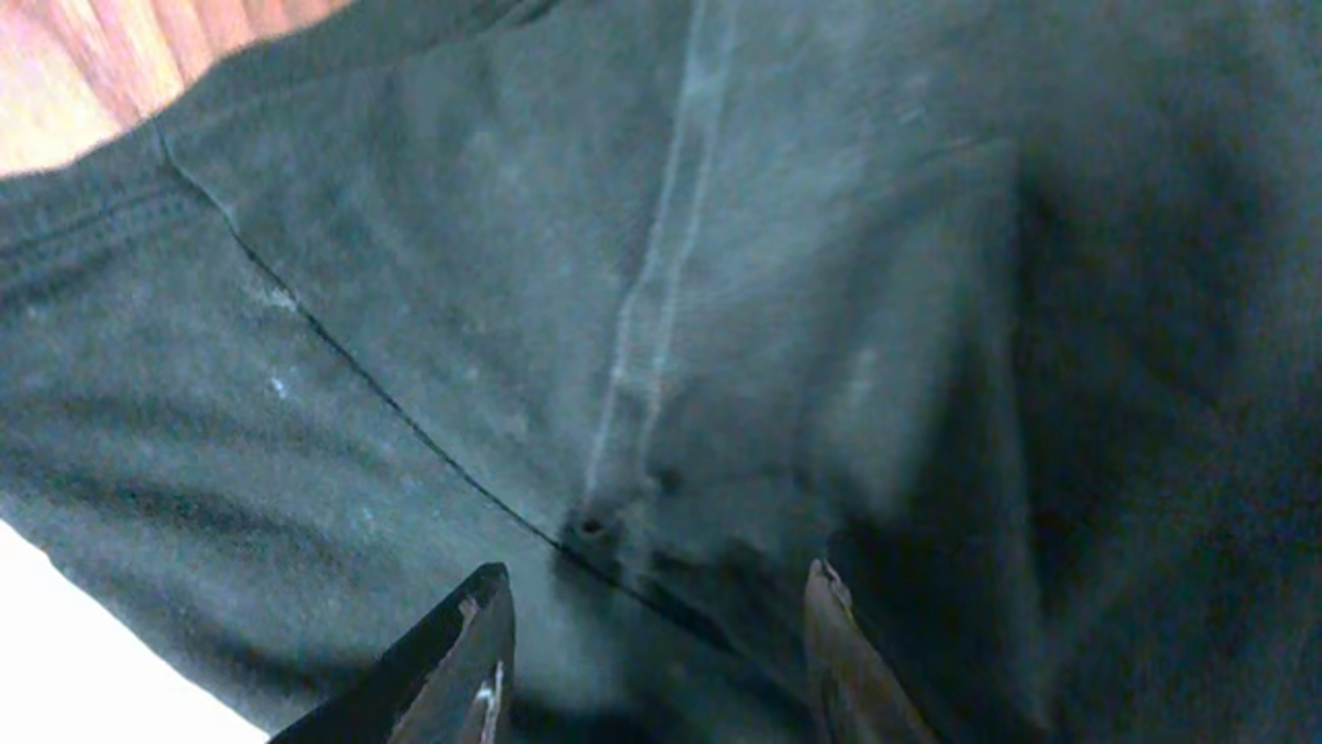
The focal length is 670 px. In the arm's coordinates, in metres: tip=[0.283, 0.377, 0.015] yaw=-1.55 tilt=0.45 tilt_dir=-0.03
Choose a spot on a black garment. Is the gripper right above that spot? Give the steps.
Black garment: at (649, 298)
Where the gripper would land: (651, 573)
Gap right in the picture ≈ 0.000 m
Gap up in the picture ≈ 0.048 m
Picture right, in the arm's axes = (cos(yaw), sin(yaw)) = (cos(-1.55), sin(-1.55)) = (0.021, -1.000)
Picture up, in the arm's axes = (-sin(yaw), cos(yaw)) = (1.000, 0.021)
Move = gap right × picture right + gap up × picture up = 0.000 × (0.021, -1.000) + 0.048 × (1.000, 0.021) = (0.048, 0.001) m
Target = tip + move = (0.283, 0.377) + (0.048, 0.001) = (0.331, 0.378) m
Distance to move = √(0.048² + 0.001²) = 0.048 m
Lined up (within 0.02 m)? 0.048 ≥ 0.02, so no
